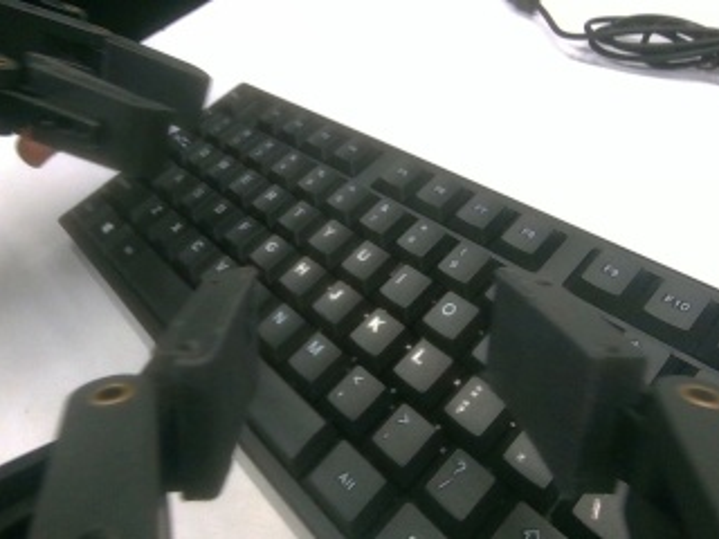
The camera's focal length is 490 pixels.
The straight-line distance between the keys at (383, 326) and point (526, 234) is 58 millimetres.
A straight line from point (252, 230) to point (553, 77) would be 176 millimetres long.
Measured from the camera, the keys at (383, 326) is 158 millimetres away.
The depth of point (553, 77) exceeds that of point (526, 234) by 89 millimetres.
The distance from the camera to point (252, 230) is 197 millimetres.
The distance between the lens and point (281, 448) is 141 millimetres.
